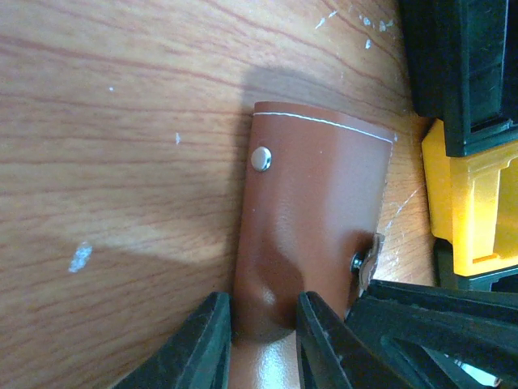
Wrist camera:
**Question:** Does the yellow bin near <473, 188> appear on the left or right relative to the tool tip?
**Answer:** right

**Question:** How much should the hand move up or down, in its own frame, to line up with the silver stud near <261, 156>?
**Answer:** up by 46 mm

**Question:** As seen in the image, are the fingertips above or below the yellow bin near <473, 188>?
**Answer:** below

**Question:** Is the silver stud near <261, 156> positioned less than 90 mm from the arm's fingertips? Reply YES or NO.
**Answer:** YES

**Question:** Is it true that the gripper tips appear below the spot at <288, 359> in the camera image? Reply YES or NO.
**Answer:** NO

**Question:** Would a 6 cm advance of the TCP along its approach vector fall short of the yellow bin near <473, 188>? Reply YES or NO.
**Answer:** YES

